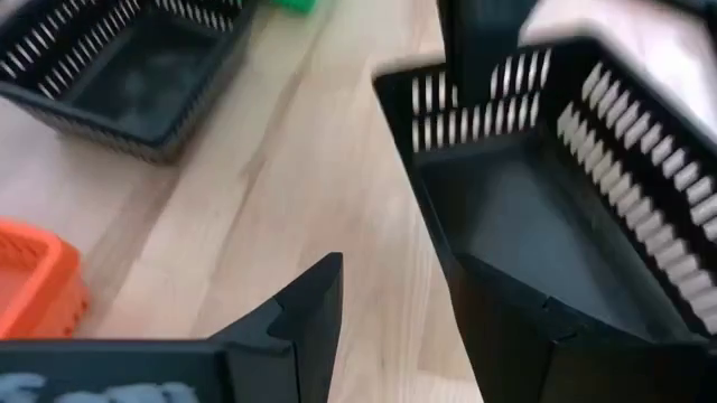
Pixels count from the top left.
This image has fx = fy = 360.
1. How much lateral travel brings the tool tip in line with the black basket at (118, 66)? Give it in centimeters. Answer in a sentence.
The side offset from the fingertips to the black basket at (118, 66) works out to 19.5 centimeters to the left.
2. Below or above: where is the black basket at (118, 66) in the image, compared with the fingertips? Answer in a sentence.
In the image, the black basket at (118, 66) is above the fingertips.
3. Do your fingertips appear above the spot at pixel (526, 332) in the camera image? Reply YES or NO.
YES.
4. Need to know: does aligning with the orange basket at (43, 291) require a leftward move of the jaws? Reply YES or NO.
YES
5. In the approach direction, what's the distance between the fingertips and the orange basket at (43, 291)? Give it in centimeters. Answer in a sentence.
In the gripper's forward direction, the gap from the tips to the orange basket at (43, 291) measures 2.6 centimeters.
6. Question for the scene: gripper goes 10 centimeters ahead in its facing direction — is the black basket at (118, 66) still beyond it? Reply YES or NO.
YES
